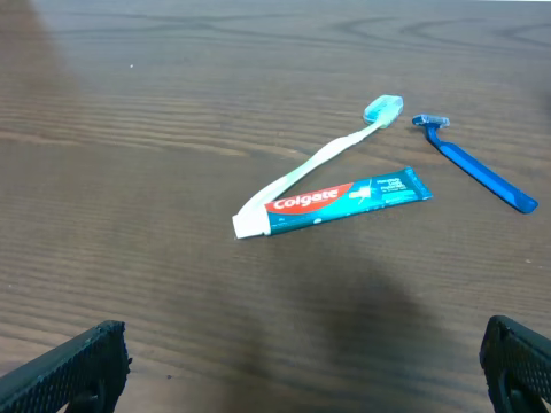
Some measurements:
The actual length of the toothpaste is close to 143 mm.
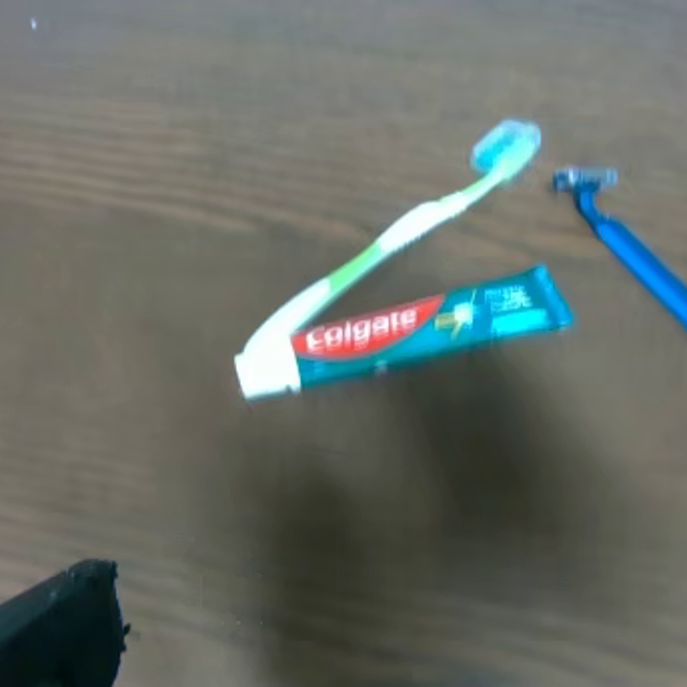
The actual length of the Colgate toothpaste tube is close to 144 mm.
